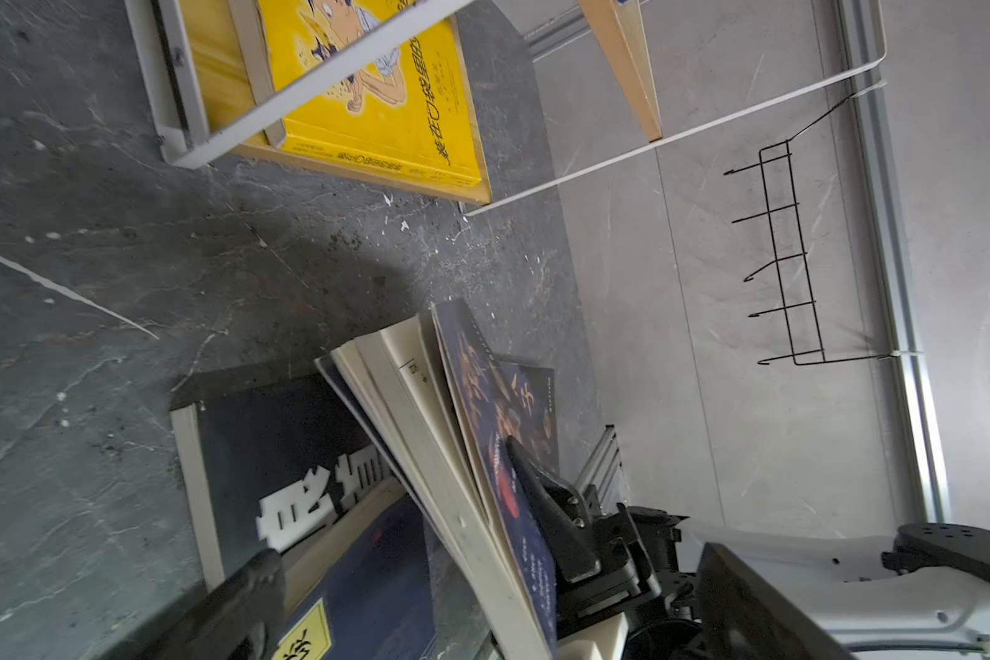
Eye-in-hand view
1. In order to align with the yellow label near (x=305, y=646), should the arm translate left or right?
left
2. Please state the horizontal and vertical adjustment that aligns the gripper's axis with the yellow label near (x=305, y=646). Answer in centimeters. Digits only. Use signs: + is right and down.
-9.0, 12.4
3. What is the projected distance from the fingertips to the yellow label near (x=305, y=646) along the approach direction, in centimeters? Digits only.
5.4
